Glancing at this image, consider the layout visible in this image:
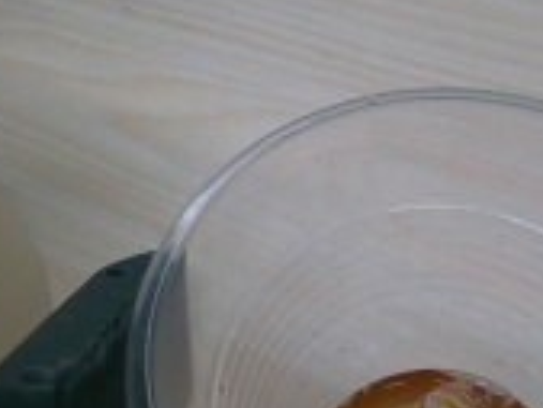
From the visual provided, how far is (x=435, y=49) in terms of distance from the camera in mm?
245

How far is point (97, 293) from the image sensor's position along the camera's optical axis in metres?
0.084

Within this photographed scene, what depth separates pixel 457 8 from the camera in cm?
25.9

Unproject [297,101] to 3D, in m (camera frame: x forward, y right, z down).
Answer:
(0.238, 0.010, -0.034)

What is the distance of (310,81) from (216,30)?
47 millimetres

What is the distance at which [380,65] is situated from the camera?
0.244 m

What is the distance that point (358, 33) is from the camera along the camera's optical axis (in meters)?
0.256

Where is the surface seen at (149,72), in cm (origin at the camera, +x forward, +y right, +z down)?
(25.8, -4.2, -4.6)

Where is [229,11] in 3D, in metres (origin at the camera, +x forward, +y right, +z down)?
(0.275, -0.015, -0.073)

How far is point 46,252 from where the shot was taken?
212 millimetres

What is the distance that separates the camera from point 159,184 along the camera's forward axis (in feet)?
0.730

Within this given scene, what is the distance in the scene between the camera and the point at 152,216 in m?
0.215

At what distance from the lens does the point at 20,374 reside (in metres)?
0.067
